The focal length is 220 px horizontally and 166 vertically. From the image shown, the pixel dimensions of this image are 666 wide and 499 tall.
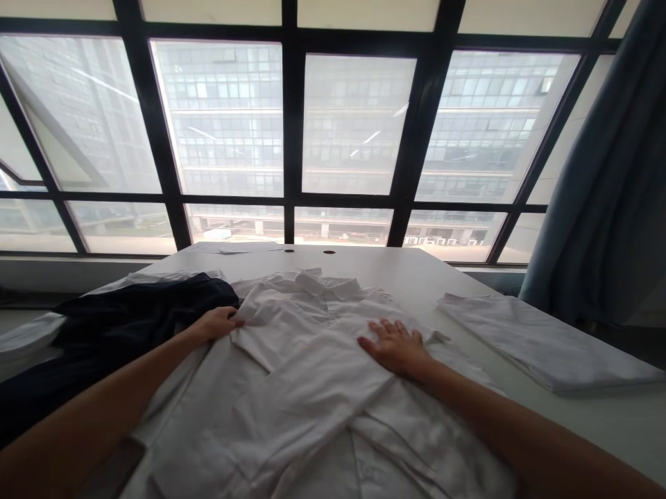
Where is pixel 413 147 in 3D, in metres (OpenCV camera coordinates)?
(0.514, -0.885, 1.520)

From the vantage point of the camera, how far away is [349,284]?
66.8 cm

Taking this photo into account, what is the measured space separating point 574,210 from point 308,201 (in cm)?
177.8

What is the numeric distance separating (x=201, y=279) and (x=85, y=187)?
6.825 feet

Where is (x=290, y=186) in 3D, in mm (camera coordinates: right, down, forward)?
(-300, -570, 1500)

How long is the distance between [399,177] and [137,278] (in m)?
1.621

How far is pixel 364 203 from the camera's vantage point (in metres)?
1.649

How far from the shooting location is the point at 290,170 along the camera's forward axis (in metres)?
1.459

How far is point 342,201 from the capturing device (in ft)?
5.327

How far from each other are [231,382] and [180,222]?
1.677 meters

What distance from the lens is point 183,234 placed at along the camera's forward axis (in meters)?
1.642

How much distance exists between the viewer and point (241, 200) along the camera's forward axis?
5.156 ft

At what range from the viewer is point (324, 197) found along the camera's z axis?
5.132 feet

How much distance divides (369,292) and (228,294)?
38.9cm

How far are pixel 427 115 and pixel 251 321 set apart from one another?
1836 mm

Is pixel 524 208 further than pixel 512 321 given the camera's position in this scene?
Yes

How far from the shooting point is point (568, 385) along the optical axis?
0.390 m

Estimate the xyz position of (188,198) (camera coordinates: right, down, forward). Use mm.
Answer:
(-994, -462, 1434)

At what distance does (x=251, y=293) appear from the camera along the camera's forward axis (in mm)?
557
